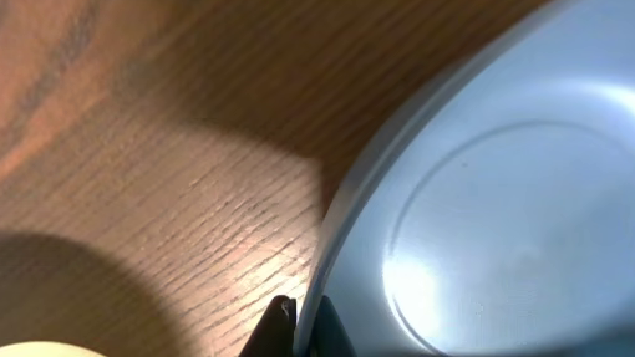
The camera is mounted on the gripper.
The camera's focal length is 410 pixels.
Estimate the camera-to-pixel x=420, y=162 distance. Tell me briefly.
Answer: In this image, the depth of pixel x=420, y=162 is roughly 12.2 centimeters.
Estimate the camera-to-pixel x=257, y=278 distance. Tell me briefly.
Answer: In this image, the depth of pixel x=257, y=278 is roughly 14.8 centimeters.
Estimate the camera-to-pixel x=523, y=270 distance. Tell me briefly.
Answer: In this image, the depth of pixel x=523, y=270 is roughly 13.8 centimeters.
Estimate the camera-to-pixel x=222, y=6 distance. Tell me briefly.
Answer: In this image, the depth of pixel x=222, y=6 is roughly 12.3 centimeters.
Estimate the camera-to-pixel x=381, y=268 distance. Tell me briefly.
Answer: In this image, the depth of pixel x=381, y=268 is roughly 13.1 centimeters.
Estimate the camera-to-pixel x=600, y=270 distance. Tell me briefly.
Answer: In this image, the depth of pixel x=600, y=270 is roughly 14.0 centimeters.
